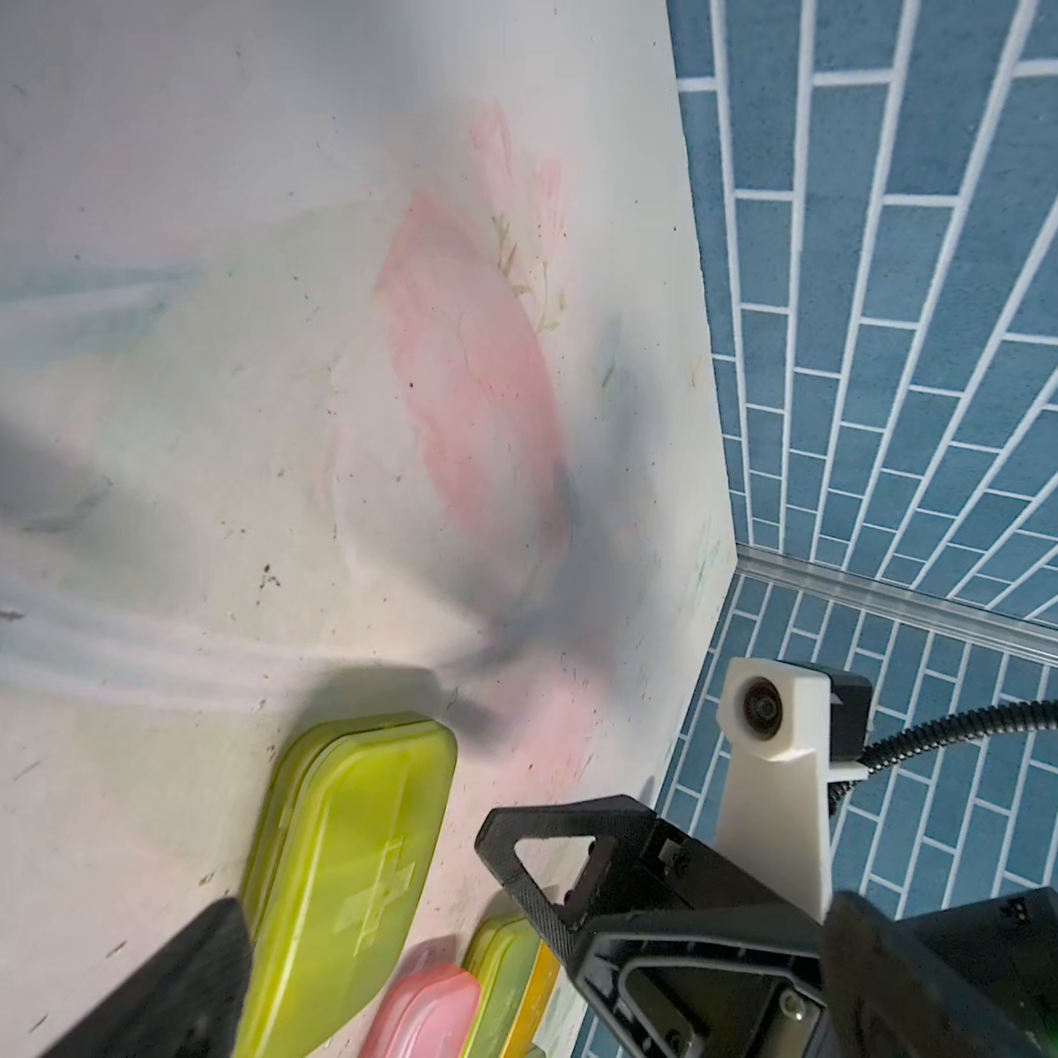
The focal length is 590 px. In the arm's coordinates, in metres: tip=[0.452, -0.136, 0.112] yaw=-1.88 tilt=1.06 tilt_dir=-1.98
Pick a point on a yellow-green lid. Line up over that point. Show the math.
Yellow-green lid: at (356, 802)
Spot straight below the gripper: (165, 687)
Gap right in the image ≈ 0.030 m
Gap up in the image ≈ -0.062 m
Image right, in the arm's axes = (cos(yaw), sin(yaw)) = (cos(-1.88), sin(-1.88)) = (-0.304, -0.953)
Image up, in the arm's axes = (-sin(yaw), cos(yaw)) = (0.953, -0.304)
Move = gap right · image right + gap up · image up = 0.030 · (-0.304, -0.953) + (-0.062) · (0.953, -0.304) = (-0.068, -0.010) m
Goal = tip + move = (0.452, -0.136) + (-0.068, -0.010) = (0.384, -0.146) m
Length of the move = √((-0.068)² + (-0.010)²) = 0.069 m
Lined up before the move (within 0.02 m)? 0.069 ≥ 0.02, so no
